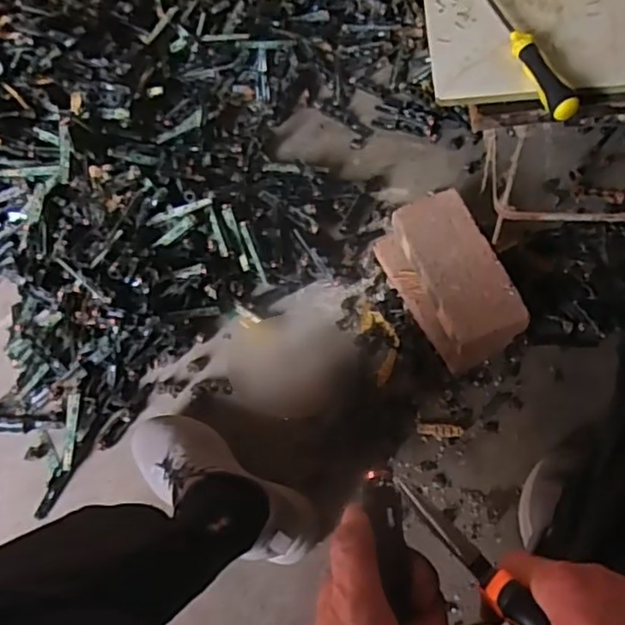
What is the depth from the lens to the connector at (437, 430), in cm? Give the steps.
Edges: (416, 431), (464, 432)
Physical size parallel to the image plane ≈ 6.3 cm
Size in the image = √((464 - 416)² + (432 - 431)²) = 48 px
Focal length ≈ 610 px
Depth = focal length × physical size / size in the image = 610 × 6.3 / 48 = 80.1 cm
